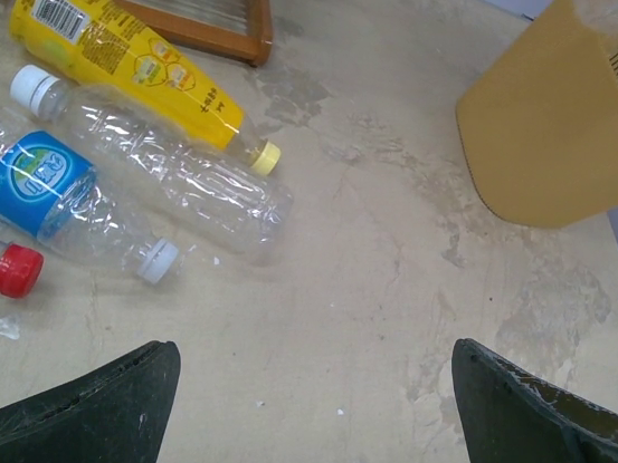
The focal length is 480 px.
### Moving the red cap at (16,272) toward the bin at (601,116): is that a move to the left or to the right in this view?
Right.

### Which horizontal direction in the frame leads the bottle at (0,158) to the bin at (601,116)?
Right.

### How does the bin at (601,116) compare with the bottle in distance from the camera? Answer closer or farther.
Farther.

